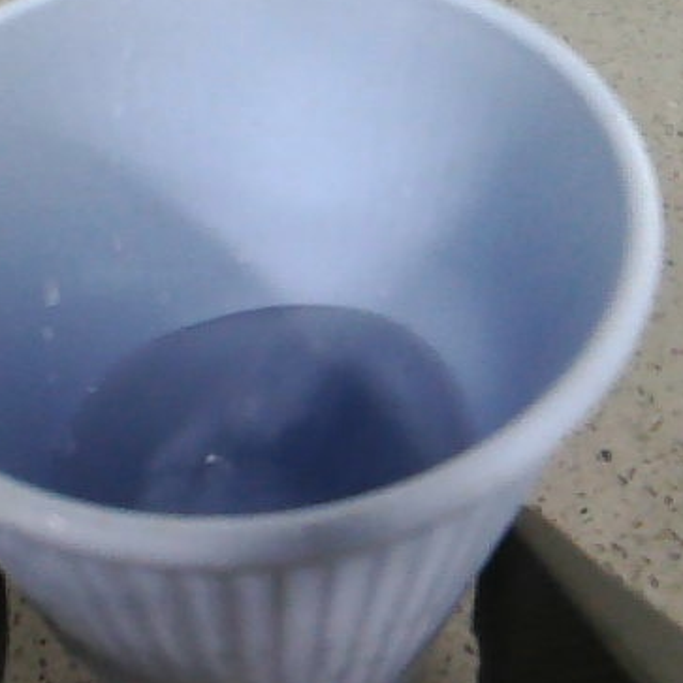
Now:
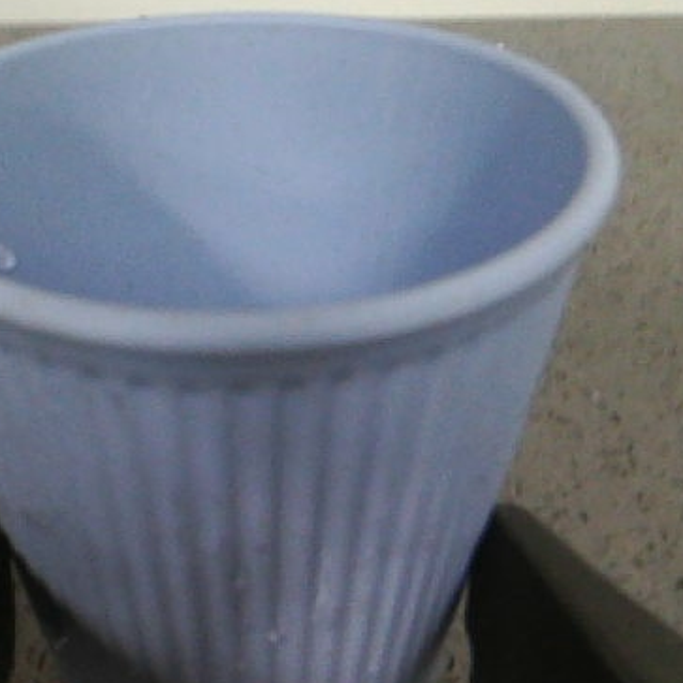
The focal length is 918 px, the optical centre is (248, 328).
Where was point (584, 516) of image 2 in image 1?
hidden
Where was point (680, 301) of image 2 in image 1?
hidden
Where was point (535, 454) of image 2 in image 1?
hidden
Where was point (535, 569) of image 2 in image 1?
on the gripper
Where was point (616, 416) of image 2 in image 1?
hidden
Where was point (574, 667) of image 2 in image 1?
on the gripper
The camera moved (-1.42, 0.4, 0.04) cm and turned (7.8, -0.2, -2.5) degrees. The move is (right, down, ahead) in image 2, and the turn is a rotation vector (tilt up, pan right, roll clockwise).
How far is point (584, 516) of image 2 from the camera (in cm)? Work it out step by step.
Same point in image 1: hidden, so can't triangulate
Depth ~ 20.1 cm
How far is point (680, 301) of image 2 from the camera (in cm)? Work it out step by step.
Same point in image 1: hidden, so can't triangulate
Depth ~ 25.8 cm
